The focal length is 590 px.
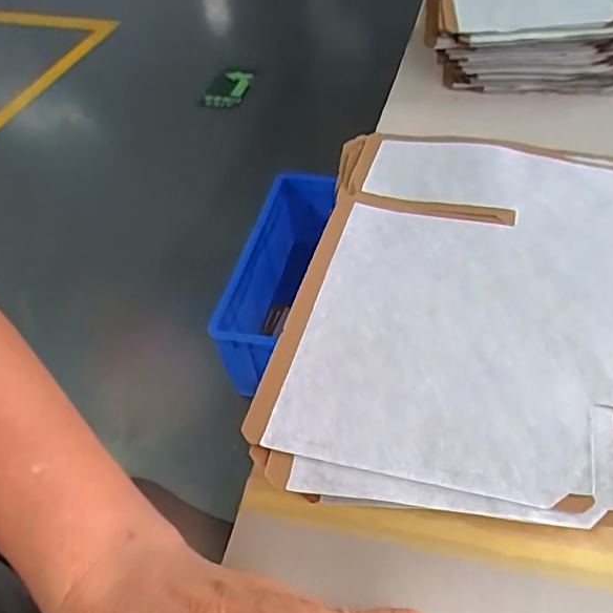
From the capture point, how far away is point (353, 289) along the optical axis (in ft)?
0.991

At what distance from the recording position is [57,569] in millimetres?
211

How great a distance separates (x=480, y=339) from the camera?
272 millimetres

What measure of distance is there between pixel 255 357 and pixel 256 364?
14mm

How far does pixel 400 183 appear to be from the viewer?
0.367m

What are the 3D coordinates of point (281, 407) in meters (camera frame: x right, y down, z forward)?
(-0.010, 0.044, 0.258)

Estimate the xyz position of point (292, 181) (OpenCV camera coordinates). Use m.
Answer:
(-0.030, -0.287, 1.395)

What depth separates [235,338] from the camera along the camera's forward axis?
107.3cm

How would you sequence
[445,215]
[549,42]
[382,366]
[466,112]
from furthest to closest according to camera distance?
[466,112] → [549,42] → [445,215] → [382,366]

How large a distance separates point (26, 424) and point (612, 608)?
0.807 feet

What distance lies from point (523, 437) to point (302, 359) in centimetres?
10.3

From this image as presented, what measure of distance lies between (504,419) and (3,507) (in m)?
0.200

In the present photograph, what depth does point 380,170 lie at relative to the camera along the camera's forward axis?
37.9cm

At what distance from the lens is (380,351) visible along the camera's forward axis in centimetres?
27.5

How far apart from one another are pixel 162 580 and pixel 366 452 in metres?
0.089

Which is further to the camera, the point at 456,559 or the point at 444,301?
the point at 444,301

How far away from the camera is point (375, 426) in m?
0.245

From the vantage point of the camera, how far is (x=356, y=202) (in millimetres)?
353

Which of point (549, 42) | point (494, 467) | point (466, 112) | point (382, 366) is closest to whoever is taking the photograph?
point (494, 467)

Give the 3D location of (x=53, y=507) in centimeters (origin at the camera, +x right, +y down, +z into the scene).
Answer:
(-9.3, 7.4, 22.2)

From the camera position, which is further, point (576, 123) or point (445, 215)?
point (576, 123)

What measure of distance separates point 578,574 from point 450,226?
0.622 ft

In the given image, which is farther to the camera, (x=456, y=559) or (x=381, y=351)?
(x=381, y=351)
